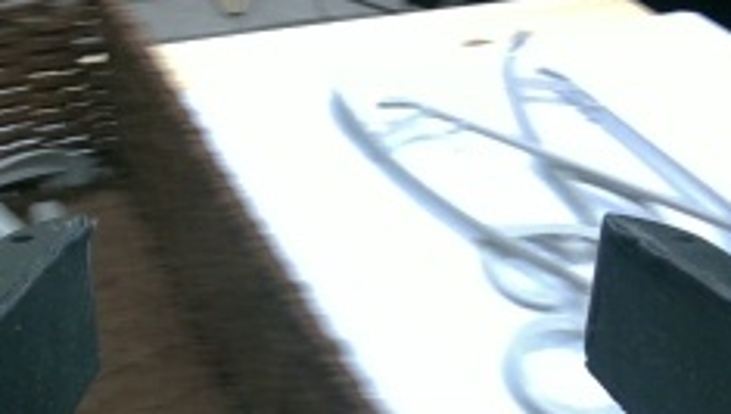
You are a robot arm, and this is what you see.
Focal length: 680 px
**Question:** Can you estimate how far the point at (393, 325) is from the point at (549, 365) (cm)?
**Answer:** 8.1 cm

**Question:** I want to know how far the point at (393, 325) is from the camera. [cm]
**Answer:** 35.1 cm

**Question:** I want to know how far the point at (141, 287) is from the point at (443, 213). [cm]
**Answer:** 18.9 cm

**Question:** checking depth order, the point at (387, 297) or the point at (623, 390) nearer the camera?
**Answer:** the point at (623, 390)

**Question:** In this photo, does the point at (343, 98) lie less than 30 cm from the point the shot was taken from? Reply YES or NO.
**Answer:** NO

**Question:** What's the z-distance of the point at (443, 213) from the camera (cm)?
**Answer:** 42.3 cm

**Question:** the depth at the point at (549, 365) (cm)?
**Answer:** 35.4 cm

